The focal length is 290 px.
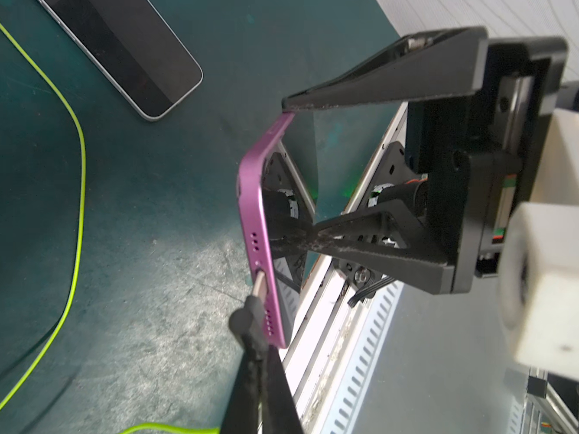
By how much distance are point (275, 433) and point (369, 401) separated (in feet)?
1.121

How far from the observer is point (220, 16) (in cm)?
28.1

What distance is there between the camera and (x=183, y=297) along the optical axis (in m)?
0.243

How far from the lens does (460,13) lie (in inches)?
18.01

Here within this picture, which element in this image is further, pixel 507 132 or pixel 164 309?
pixel 164 309

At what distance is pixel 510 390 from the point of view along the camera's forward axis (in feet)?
1.797

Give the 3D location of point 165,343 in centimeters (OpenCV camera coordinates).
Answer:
(-10.1, 9.6, 23.2)

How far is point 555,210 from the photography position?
0.085m

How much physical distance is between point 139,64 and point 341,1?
29.4 centimetres

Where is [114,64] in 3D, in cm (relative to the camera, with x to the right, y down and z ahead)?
(-14.2, -11.6, 21.7)

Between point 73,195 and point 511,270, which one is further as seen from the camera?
point 73,195

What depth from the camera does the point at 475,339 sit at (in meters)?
0.499

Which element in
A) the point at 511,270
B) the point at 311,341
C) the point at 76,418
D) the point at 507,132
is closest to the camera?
the point at 511,270

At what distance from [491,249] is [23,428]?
296mm

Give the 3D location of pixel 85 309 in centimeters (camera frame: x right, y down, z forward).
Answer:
(-14.9, 6.3, 20.1)

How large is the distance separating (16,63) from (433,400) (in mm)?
561

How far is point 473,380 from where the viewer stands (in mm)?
485

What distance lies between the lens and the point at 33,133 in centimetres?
18.7

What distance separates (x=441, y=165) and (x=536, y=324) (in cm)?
10.4

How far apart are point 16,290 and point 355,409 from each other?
337 mm

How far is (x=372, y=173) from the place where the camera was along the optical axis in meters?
0.394

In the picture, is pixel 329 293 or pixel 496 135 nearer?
pixel 496 135

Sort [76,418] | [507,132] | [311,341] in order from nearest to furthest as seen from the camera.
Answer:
[507,132]
[76,418]
[311,341]
